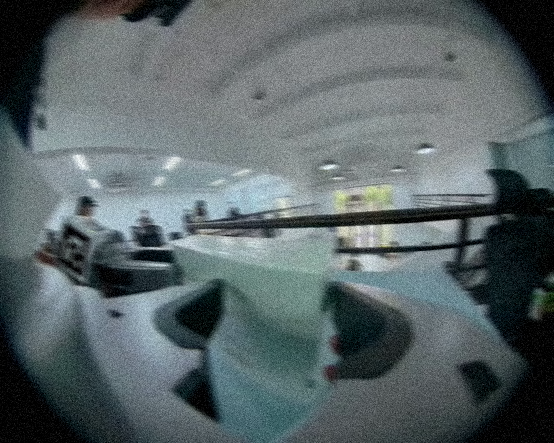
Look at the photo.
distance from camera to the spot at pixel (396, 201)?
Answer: Approximately 5.43 m
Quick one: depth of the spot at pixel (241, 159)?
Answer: Approximately 3.06 m
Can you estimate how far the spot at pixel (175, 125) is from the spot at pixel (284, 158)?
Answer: Approximately 3.65 m
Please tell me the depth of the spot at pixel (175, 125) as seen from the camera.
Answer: Approximately 1.65 m
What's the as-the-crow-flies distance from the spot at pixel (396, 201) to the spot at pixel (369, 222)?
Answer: Approximately 7.51 m
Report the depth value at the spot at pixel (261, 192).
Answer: Approximately 6.33 m
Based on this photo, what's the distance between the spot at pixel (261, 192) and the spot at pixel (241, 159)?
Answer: Approximately 3.28 m
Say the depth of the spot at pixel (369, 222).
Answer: Approximately 0.68 m
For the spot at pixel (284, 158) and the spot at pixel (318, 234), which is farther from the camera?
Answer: The spot at pixel (318, 234)
